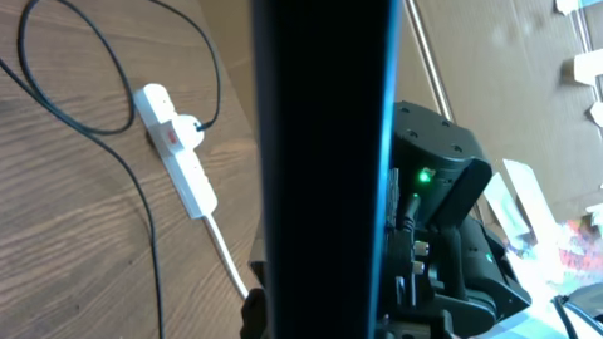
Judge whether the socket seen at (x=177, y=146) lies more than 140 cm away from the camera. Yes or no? no
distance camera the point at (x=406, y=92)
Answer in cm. Roughly 92.3 cm.
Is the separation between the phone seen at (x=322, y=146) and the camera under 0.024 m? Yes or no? no
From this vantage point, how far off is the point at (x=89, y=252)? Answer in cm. 43.1 cm from the camera.
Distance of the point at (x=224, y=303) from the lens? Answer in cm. I'd say 62.9 cm.
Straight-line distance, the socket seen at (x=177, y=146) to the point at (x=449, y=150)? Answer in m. Close to 0.443 m.
